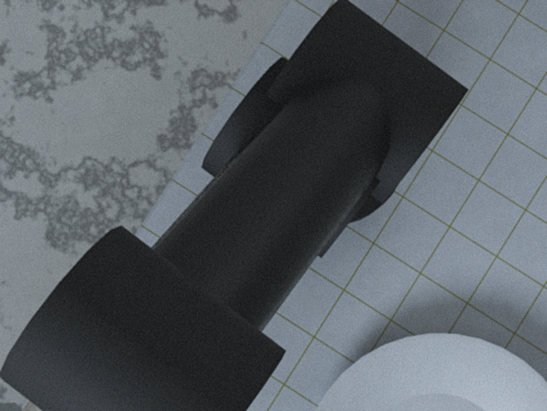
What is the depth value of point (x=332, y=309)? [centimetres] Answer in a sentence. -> That's 60.3 centimeters.
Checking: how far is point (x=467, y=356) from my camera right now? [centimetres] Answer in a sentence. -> That's 58.6 centimeters.
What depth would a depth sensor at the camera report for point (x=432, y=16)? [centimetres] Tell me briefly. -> About 61.6 centimeters from the camera.
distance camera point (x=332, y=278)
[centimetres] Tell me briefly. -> Approximately 60.5 centimeters.
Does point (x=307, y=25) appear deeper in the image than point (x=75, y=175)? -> no
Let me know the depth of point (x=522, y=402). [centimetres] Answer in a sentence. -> It's about 58.7 centimeters away.
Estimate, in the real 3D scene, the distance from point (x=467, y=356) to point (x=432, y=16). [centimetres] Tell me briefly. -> Roughly 18.6 centimeters in a straight line.
